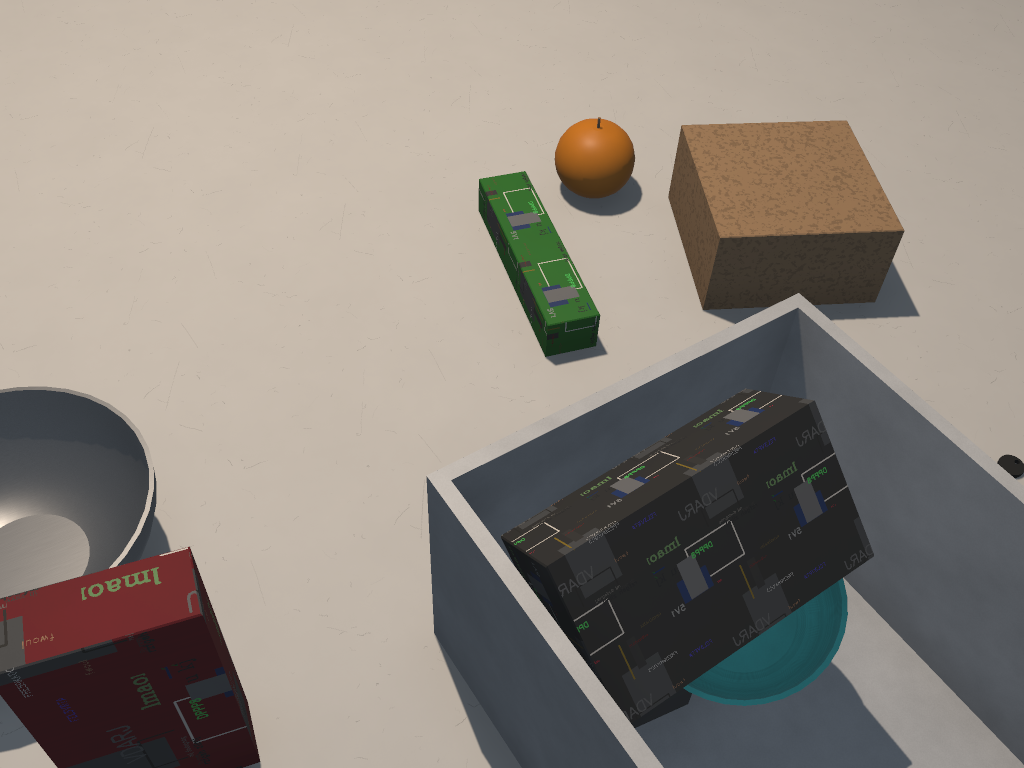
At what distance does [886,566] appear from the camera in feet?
2.12

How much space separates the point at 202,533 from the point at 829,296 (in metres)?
0.53

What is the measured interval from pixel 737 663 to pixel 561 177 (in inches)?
19.05

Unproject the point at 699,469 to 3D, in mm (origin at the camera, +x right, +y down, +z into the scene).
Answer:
(92, 42, 506)

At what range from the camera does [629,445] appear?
615mm

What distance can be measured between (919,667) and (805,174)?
0.41m

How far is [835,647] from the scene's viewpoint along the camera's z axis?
565 millimetres

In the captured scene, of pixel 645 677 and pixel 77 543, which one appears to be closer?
pixel 645 677

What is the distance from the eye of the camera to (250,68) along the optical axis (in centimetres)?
107.1

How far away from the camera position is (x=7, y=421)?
2.287 ft

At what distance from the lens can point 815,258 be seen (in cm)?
82.5

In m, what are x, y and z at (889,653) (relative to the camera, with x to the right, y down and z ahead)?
(0.239, 0.171, 0.655)

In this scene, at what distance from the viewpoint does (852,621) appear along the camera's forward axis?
0.67 meters

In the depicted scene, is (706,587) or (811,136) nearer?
(706,587)

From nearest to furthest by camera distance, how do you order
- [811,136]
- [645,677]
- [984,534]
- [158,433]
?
[645,677] < [984,534] < [158,433] < [811,136]

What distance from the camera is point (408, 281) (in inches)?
34.22

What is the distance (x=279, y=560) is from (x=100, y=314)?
0.29m

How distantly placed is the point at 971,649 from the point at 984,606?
3.9 cm

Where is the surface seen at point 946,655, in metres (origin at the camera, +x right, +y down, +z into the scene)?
(0.265, 0.166, 0.631)

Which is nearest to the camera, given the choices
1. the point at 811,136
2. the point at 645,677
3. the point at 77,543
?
the point at 645,677

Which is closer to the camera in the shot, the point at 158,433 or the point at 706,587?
the point at 706,587

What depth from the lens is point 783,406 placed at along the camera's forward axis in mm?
534

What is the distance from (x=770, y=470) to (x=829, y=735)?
0.20m
